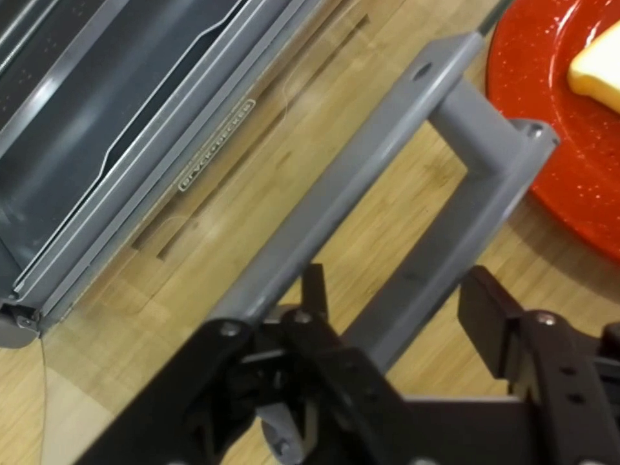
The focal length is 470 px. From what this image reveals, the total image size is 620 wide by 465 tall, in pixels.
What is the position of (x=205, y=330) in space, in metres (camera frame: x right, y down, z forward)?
(-0.026, 0.024, 0.116)

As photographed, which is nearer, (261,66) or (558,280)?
(558,280)

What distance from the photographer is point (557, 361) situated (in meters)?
0.098

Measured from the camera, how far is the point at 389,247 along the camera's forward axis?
29.4cm

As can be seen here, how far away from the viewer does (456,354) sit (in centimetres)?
25.8

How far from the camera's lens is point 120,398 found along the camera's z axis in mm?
330

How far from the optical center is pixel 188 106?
11.12 inches

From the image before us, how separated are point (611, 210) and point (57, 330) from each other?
1.264 ft

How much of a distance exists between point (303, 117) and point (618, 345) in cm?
27.3

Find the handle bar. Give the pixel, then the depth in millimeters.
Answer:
(440, 252), 158 millimeters

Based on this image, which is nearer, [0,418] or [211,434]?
[211,434]

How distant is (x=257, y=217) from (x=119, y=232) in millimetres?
92

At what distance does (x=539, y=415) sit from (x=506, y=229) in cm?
20.1

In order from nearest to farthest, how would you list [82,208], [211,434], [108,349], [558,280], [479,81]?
[211,434]
[558,280]
[82,208]
[479,81]
[108,349]

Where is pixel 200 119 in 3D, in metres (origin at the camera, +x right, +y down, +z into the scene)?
(-0.067, -0.069, 0.292)

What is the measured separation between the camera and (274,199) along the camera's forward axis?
1.102 feet

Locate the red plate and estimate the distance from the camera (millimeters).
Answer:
[581,167], 252 millimeters

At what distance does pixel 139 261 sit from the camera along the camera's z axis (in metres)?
0.362

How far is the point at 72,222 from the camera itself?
277mm
